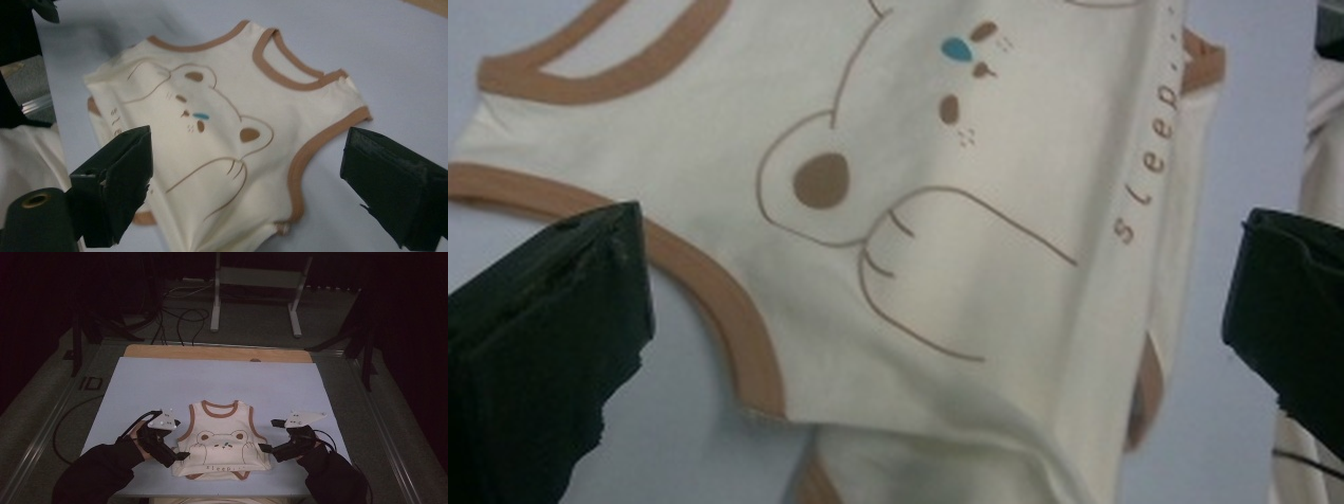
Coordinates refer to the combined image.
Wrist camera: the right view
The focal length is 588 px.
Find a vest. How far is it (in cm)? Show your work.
Pixel: (918, 152)
Endpoints: (473, 204), (1194, 204)
Size in pixels = 1194 - 473 = 721 px
Physical size ≈ 25.3 cm
Distance = focal length * physical size / size in pixels = 588 * 25.3 / 721 = 20.6 cm
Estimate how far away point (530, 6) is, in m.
0.240
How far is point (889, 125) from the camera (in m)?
0.219
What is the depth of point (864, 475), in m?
0.166
